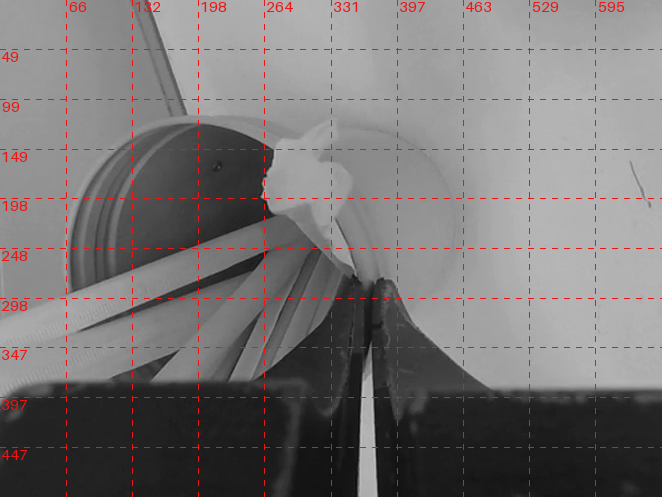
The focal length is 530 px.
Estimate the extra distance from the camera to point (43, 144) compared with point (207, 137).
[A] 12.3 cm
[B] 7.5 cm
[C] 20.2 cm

[A]

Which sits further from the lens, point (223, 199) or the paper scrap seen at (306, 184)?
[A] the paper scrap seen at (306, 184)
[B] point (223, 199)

[B]

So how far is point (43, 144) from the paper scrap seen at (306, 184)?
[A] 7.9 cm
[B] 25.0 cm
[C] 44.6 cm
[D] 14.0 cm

[B]

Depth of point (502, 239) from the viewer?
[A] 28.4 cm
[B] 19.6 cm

[A]

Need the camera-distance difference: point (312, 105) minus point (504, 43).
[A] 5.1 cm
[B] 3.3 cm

[A]

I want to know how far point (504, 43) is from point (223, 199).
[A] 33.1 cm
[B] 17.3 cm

[B]

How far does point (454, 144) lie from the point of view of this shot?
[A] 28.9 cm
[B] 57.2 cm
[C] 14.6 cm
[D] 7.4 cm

[A]

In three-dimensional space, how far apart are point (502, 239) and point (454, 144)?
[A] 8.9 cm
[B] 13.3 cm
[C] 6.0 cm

[C]

